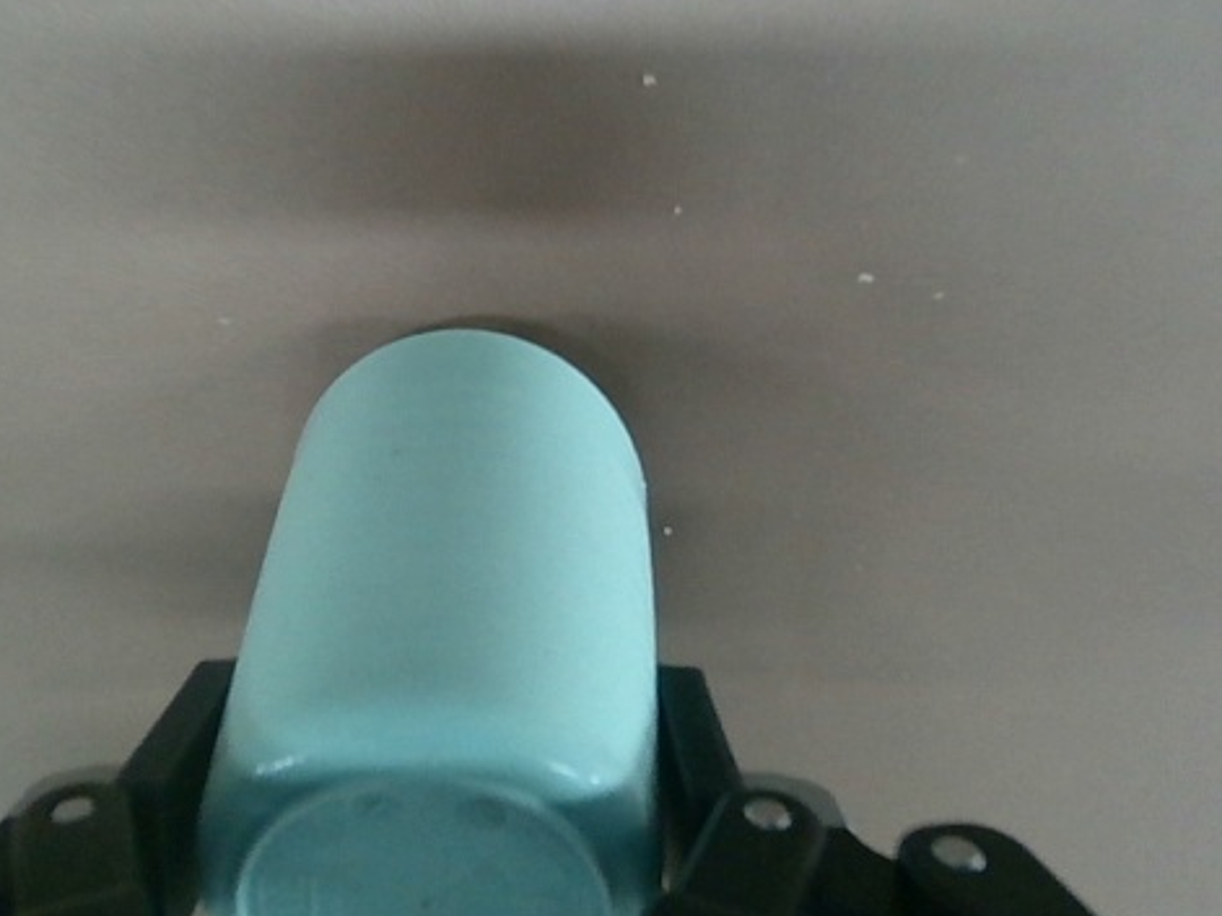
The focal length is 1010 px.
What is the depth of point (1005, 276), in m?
0.188
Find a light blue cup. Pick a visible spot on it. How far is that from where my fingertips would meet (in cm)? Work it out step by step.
Where the fingertips would meet: at (456, 714), depth ≈ 16.4 cm
Light blue cup: at (431, 784), depth ≈ 11.4 cm
Forward = object depth - fingertip depth = 11.4 - 16.4 = -5.0 cm
Right of the fingertips ≈ 0.0 cm
Down from the fingertips ≈ -1.0 cm
Distance = sqrt(forward^2 + right^2 + down^2) = sqrt((-5.0)^2 + 0.0^2 + (-1.0)^2) = 5.1 cm
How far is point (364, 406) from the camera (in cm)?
16.9
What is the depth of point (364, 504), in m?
0.146
